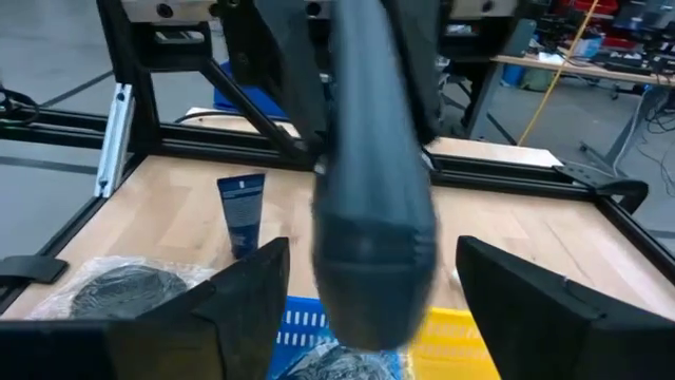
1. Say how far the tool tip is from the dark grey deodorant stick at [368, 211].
About 17 millimetres.
